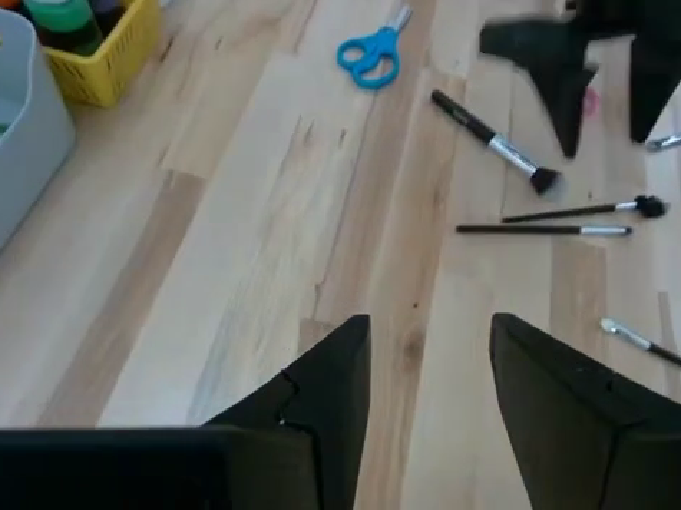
where's the green bottle from the tool tip, lateral vertical and depth
Measure in inches.
Answer:
left by 8.6 in, then up by 3.6 in, then forward by 9.0 in
Exercise: find the lateral displacement from the fingertips to the yellow basket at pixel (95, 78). Measure in inches.
Answer:
left by 8.5 in
If the gripper moves 5 in in the direction it points, is it still short of the yellow basket, or not? (yes/no)
Answer:
yes
